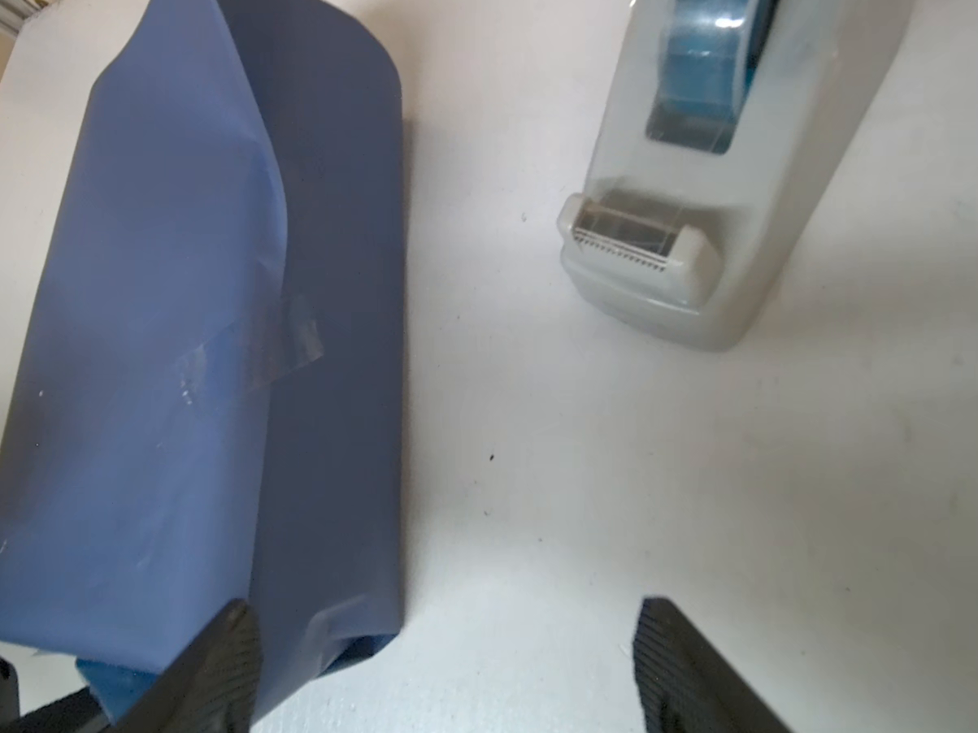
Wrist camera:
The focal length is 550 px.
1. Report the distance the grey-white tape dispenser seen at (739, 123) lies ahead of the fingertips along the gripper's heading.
3.0 inches
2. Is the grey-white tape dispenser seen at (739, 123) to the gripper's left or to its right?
right
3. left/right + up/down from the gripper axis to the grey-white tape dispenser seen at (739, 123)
right 2.9 inches, up 2.7 inches
